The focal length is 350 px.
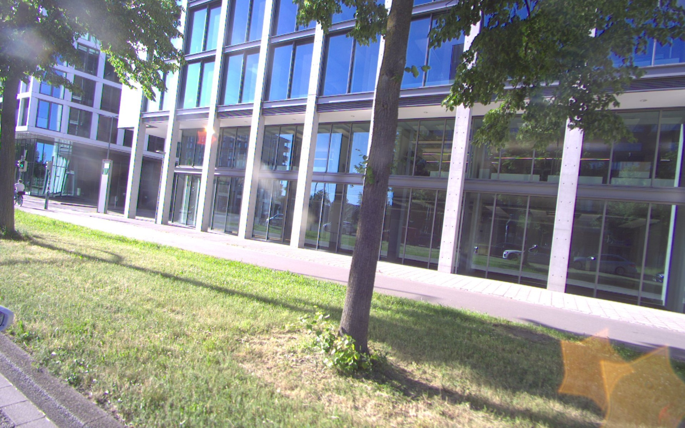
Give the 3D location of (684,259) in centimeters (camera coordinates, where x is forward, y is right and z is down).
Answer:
(1281, 1240, 126)

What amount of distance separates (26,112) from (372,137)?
48908 millimetres

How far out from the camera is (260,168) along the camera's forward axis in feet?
71.9

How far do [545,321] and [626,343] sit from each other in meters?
1.39

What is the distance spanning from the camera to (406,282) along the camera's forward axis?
423 inches

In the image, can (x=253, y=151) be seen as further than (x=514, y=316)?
Yes

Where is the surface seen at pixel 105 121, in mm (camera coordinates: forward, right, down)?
(41099, -27831, -11471)

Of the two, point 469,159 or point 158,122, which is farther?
point 158,122

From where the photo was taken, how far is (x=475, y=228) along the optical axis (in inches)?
598

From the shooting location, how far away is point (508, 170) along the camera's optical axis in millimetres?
25164

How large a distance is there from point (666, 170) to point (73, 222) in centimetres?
3371

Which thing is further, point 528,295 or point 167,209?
point 167,209

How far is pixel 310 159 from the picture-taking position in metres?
17.6

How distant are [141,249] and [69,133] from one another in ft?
126

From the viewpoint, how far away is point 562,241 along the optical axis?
11775 millimetres

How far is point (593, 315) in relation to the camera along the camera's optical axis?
8861mm

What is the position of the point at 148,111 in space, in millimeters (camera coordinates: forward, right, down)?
(26030, -14459, -7981)

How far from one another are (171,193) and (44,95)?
26.0 meters

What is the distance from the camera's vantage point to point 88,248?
9022mm

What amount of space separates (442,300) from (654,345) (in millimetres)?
3976

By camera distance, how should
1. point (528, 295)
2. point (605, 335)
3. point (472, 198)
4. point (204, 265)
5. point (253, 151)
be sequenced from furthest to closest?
point (253, 151) > point (472, 198) > point (528, 295) > point (204, 265) > point (605, 335)

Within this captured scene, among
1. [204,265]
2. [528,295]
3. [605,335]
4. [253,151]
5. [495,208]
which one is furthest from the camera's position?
[253,151]

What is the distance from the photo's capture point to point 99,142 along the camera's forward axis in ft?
133
